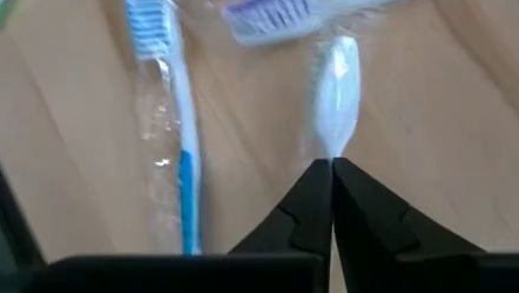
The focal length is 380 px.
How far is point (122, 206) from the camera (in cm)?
16.6
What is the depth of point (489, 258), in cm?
3.5
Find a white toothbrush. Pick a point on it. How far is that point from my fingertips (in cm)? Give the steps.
Where the fingertips would meet: pixel (337, 170), depth ≈ 10.9 cm
White toothbrush: pixel (338, 99), depth ≈ 12.1 cm
Forward = object depth − fingertip depth = 12.1 − 10.9 = 1.2 cm
Right of the fingertips ≈ 0.2 cm
Down from the fingertips ≈ -2.0 cm
Distance = √(forward² + right² + down²) = √(1.2² + 0.2² + (-2.0)²) = 2.3 cm
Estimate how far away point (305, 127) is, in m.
0.13
